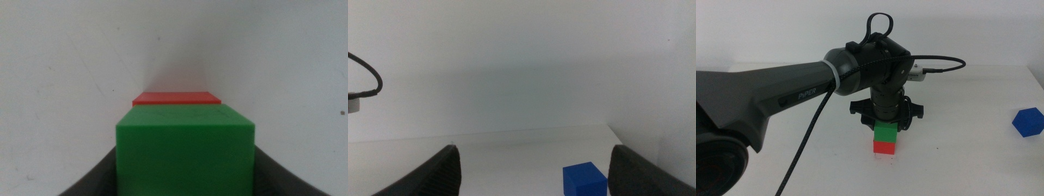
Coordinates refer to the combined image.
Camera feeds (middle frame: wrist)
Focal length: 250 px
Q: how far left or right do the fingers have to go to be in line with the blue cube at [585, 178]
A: Right 8.0 centimeters
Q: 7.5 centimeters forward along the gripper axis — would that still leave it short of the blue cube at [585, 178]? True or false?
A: True
